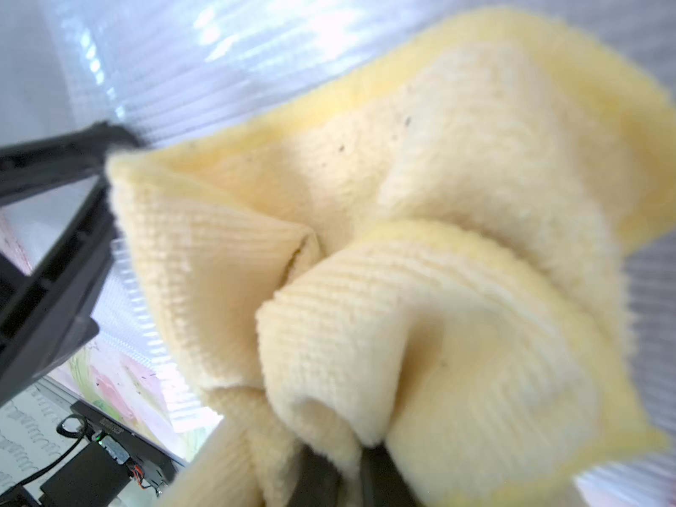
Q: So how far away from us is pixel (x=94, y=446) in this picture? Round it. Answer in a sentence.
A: Pixel (x=94, y=446) has a depth from the camera of 33 cm.
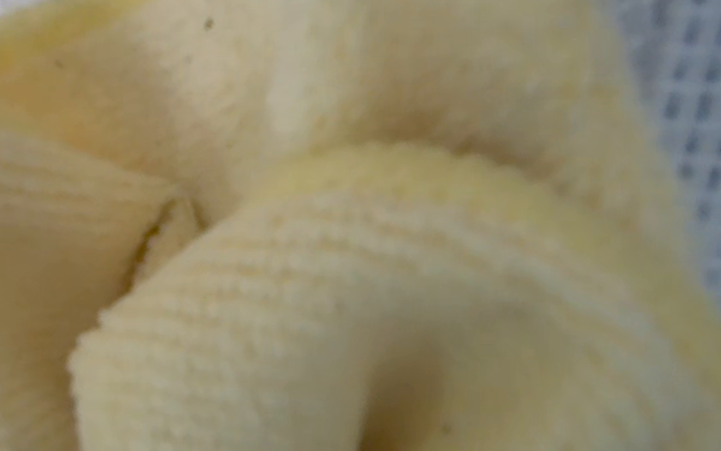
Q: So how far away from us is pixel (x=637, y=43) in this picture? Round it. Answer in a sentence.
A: Pixel (x=637, y=43) has a depth from the camera of 7 cm.
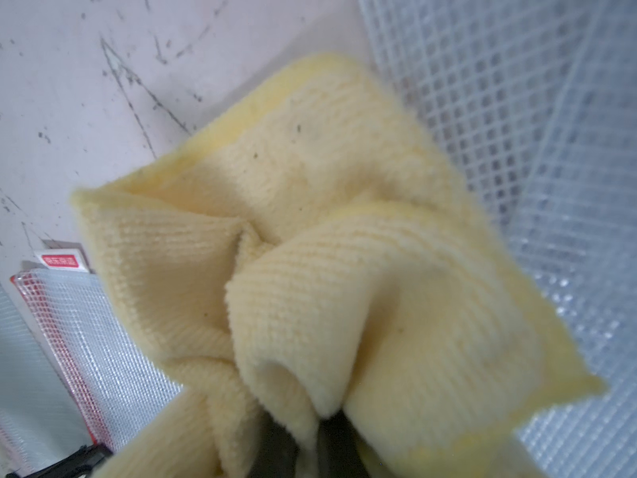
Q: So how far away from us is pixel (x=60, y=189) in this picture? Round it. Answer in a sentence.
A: Pixel (x=60, y=189) has a depth from the camera of 11 cm.
